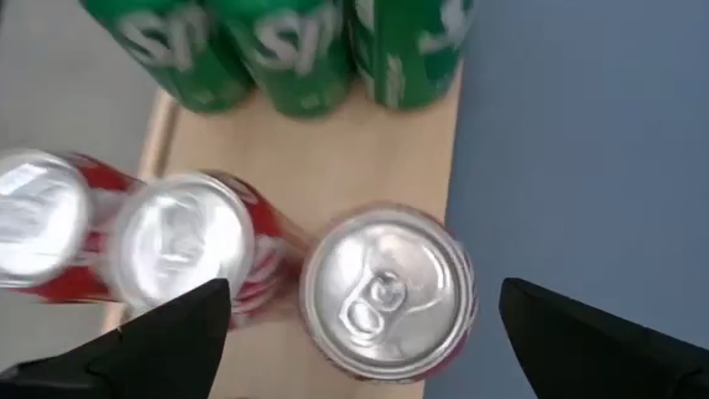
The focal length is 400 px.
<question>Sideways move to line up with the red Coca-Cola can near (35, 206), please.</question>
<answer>113 millimeters left</answer>
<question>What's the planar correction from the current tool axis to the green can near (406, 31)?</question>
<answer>25 millimeters right, then 77 millimeters up</answer>
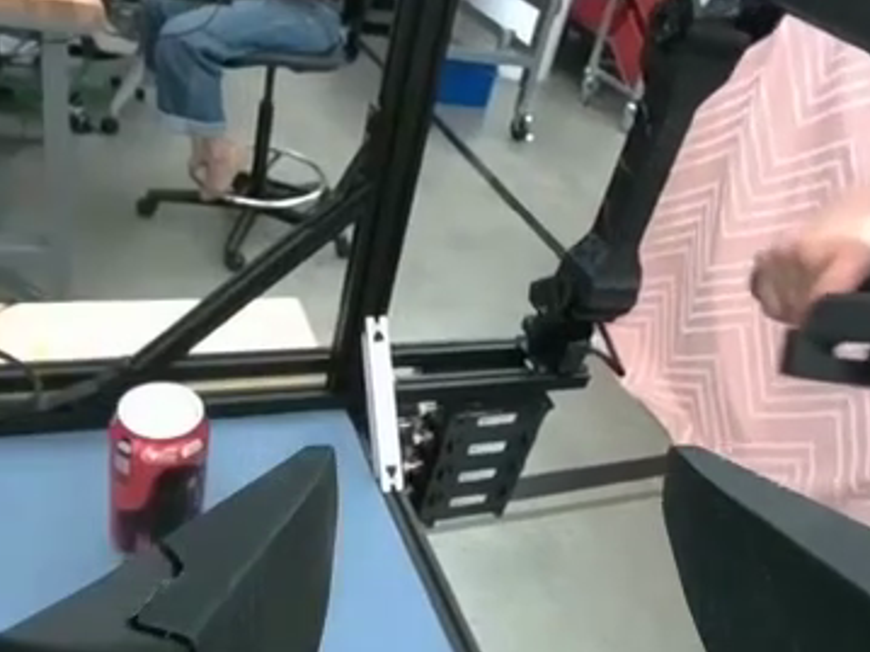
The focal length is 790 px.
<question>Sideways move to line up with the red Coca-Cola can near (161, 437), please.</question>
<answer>188 millimeters left</answer>
